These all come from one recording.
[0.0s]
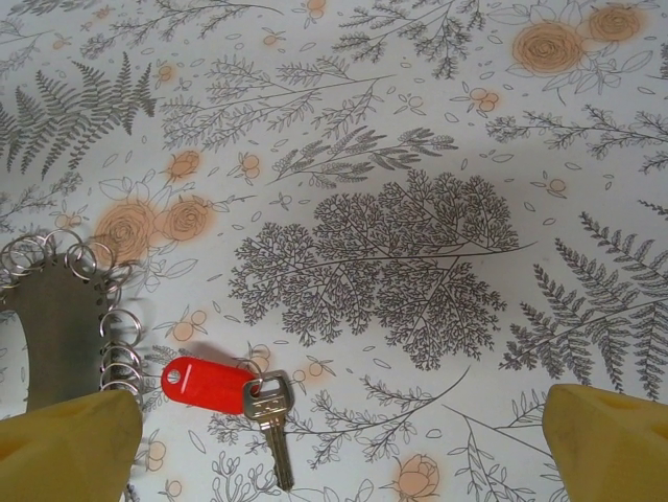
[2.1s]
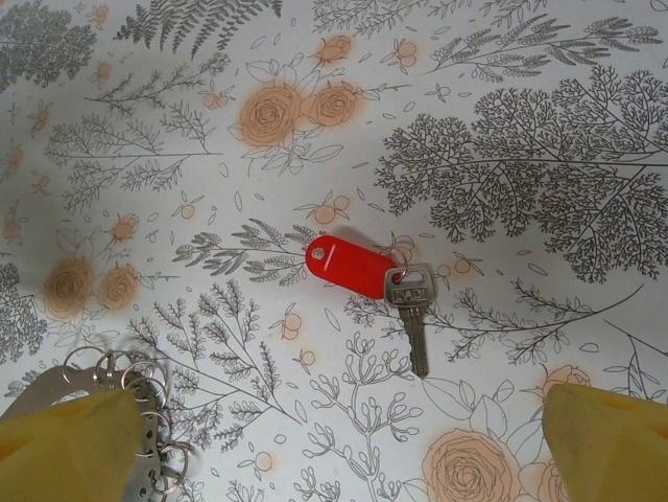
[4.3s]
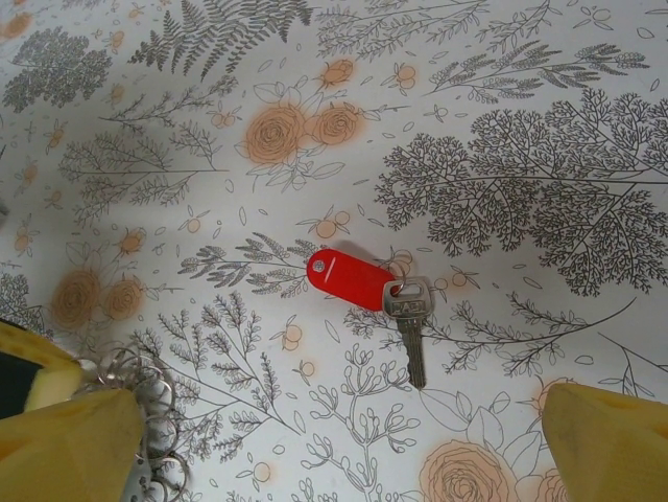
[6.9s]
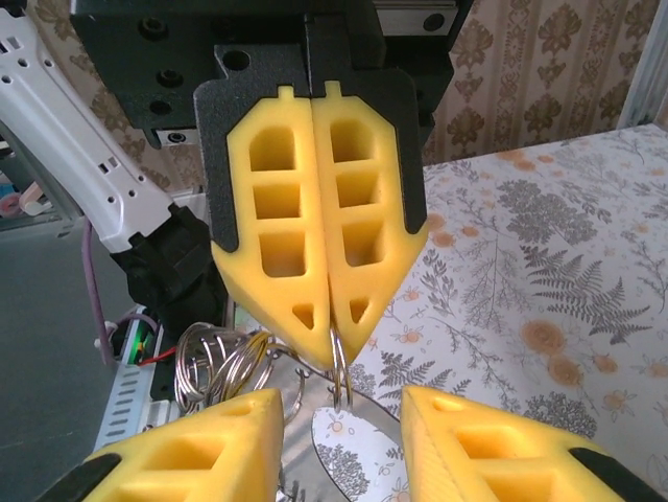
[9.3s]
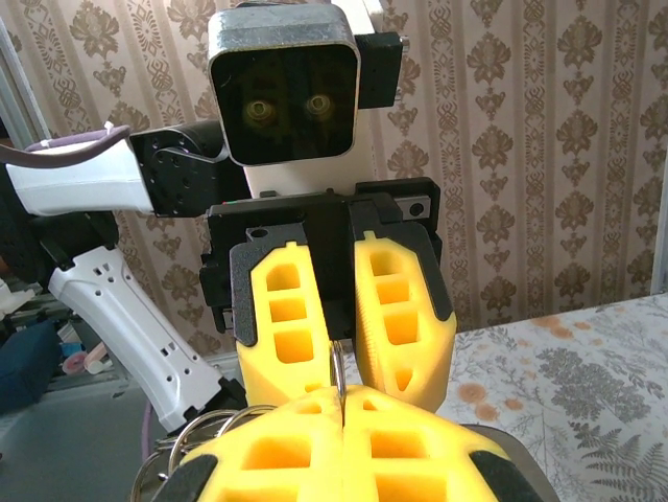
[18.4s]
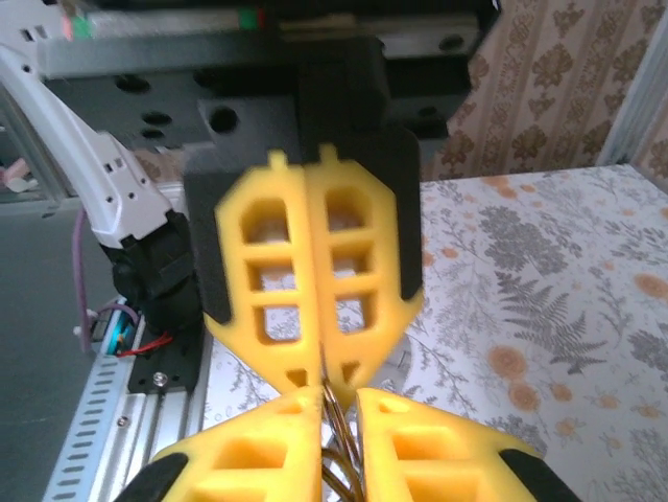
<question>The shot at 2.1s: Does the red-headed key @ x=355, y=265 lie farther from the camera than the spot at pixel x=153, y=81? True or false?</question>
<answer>false</answer>
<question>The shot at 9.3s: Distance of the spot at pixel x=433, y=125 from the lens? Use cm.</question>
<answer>around 65.0 centimeters</answer>
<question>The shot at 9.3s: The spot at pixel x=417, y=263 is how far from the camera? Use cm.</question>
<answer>around 13.4 centimeters</answer>
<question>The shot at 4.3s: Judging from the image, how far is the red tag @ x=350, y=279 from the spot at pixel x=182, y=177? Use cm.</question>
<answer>around 14.5 centimeters</answer>
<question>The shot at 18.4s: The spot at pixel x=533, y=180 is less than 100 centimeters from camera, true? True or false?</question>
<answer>true</answer>
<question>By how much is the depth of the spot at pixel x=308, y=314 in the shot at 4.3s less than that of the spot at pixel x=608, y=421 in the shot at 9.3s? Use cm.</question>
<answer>26.1 centimeters</answer>
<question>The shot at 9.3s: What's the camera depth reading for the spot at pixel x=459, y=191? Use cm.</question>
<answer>around 69.1 centimeters</answer>
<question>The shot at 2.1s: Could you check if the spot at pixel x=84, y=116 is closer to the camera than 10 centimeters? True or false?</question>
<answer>false</answer>
